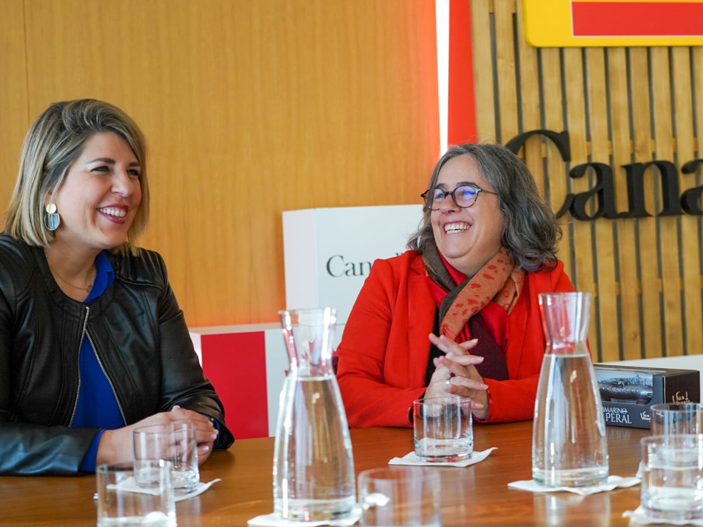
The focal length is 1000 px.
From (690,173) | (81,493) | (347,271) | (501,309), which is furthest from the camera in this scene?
(690,173)

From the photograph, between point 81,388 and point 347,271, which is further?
point 347,271

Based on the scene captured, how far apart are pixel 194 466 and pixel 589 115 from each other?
4387 mm

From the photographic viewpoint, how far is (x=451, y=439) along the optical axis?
5.95 ft

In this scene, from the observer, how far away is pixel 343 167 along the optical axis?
5.32 meters

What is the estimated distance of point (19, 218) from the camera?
248 cm

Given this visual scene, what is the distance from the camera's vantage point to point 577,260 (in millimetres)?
5527

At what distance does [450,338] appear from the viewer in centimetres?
269

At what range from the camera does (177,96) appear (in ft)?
16.5

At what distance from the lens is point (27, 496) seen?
1.69 meters

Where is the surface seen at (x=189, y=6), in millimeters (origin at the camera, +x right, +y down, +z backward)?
(-810, -1286, -5045)

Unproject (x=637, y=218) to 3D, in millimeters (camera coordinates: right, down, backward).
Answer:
(1634, -256, -5654)

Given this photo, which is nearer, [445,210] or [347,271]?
[445,210]

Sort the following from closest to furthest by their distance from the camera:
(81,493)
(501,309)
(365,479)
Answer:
(365,479) → (81,493) → (501,309)

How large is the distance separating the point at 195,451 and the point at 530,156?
4101 millimetres

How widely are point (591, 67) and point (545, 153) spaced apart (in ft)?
1.88

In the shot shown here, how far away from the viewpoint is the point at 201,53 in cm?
507

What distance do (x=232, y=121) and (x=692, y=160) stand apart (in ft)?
8.70

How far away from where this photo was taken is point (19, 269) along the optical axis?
2308 mm

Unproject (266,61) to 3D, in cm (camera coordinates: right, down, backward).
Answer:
(-44, -104, -517)

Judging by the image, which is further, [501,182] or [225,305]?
[225,305]

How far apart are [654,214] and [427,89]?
1.50 m

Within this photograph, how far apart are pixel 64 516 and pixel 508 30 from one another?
14.4 feet
